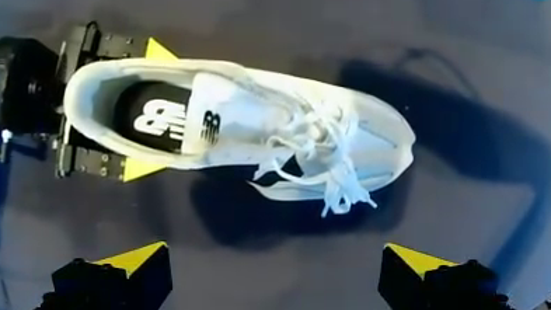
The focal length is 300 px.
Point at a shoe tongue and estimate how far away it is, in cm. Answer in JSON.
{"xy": [226, 112], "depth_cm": 18.1}
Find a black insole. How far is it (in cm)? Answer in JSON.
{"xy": [149, 112], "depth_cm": 22.6}
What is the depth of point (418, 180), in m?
0.31
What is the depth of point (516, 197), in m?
0.34
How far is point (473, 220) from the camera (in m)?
0.33
